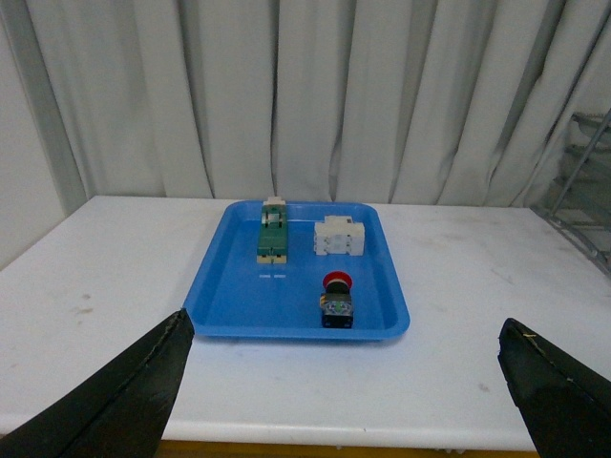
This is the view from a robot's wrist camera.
Check whether the distance from the camera to the spot at <170, 36> exceeds 30in. Yes or no? -> No
Check whether the distance from the camera to the spot at <359, 171> exceeds 60in. Yes or no? -> No
Check whether the distance from the camera to the spot at <395, 265> exceeds 10in. Yes or no? -> Yes
Check whether the distance from the camera to the spot at <149, 361> exceeds 4in. Yes or no? -> No
